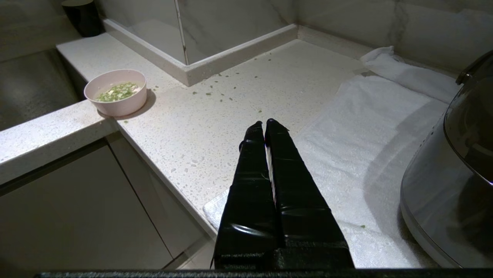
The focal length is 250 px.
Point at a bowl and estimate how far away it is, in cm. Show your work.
Position in the image: (122, 107)
Edges: (87, 98), (146, 88)
Size in the image = √((146 − 87)² + (98 − 88)²) = 60 px
Actual size ≈ 11.7 cm
Distance = focal length × actual size ÷ size in the image = 250 × 11.7 ÷ 60 = 48.8 cm
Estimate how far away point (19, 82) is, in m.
0.768
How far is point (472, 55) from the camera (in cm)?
51.2
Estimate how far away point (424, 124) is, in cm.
46.1
